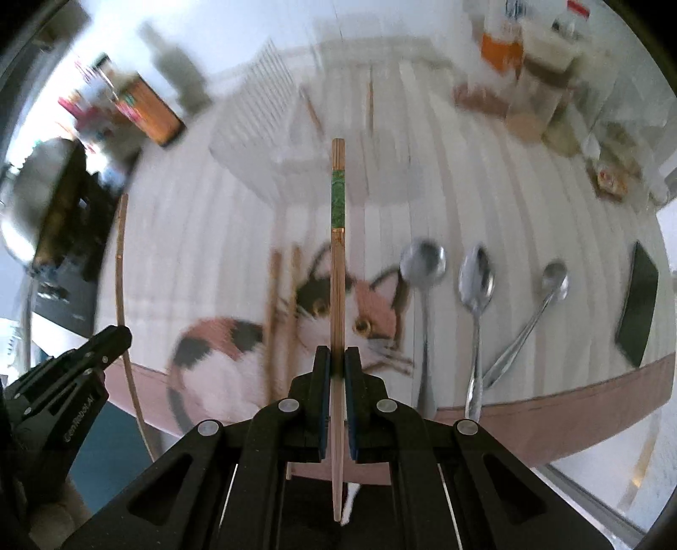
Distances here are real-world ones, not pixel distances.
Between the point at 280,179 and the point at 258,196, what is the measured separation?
3.4 cm

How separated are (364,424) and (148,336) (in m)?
0.346

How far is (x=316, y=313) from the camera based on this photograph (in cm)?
24.8

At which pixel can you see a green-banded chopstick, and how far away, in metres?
(337,271), 0.123 metres

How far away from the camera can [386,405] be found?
0.266ft

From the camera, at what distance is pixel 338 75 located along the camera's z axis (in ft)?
1.043

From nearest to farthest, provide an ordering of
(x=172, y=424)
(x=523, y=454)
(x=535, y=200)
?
1. (x=523, y=454)
2. (x=535, y=200)
3. (x=172, y=424)

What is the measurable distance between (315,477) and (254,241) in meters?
0.265

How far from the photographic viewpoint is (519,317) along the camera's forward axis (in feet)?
0.676

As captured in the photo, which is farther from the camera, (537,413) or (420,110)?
(420,110)

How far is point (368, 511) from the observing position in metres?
0.200

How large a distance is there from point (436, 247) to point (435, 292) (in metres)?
0.044

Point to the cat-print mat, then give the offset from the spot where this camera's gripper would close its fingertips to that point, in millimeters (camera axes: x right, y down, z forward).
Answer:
(372, 305), offset (32, -20, 110)

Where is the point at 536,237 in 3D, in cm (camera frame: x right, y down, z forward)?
(21.3, -5.4, 21.6)

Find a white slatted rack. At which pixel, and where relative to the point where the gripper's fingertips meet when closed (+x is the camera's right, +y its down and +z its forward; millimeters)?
[258,140], offset (-112, -245, 187)

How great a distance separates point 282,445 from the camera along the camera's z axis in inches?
2.54

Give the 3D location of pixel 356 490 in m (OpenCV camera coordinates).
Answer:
(0.020, 0.209, 0.210)

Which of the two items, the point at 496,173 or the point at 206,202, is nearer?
the point at 496,173

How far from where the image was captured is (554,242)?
0.210 metres

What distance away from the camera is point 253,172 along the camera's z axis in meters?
0.303
